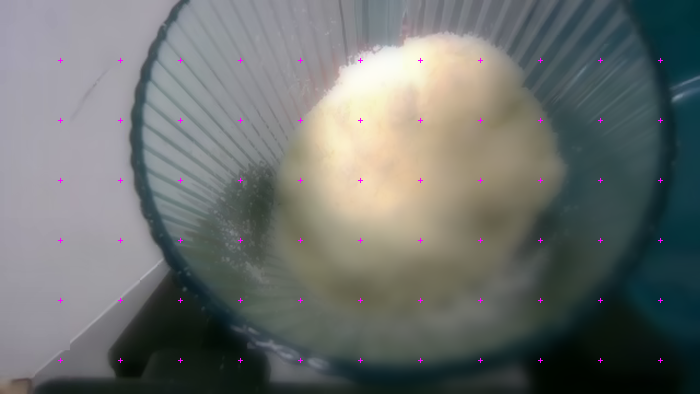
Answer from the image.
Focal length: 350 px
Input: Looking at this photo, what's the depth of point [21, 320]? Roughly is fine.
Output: 66 cm
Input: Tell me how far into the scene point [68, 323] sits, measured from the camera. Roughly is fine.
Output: 72 cm
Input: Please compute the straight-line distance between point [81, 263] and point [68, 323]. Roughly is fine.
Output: 25 cm
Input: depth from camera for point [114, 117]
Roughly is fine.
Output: 39 cm
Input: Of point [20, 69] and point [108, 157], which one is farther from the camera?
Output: point [108, 157]
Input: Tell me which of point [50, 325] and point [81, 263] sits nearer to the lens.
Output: point [81, 263]
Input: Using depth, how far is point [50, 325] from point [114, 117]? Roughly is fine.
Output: 58 cm
